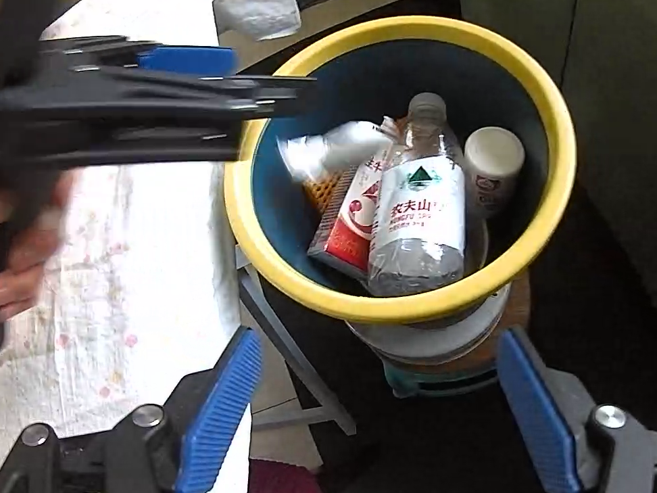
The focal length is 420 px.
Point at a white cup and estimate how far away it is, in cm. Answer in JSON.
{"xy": [492, 151], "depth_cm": 30.2}
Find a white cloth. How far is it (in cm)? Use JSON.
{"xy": [139, 300], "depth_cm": 19.6}
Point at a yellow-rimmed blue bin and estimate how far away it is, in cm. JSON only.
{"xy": [368, 68], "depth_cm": 32.3}
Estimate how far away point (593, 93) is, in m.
0.598
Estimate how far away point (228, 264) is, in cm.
26.6
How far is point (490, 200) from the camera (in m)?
0.325
